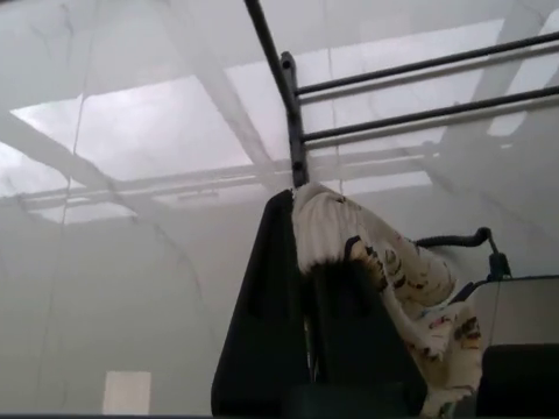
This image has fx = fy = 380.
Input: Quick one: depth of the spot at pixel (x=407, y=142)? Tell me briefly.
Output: The depth of the spot at pixel (x=407, y=142) is 102.1 cm.
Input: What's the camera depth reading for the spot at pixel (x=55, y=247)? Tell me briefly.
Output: In camera coordinates, the spot at pixel (x=55, y=247) has a depth of 111.9 cm.
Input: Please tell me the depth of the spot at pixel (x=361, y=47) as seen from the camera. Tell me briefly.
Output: The range from the camera to the spot at pixel (x=361, y=47) is 113.5 cm.
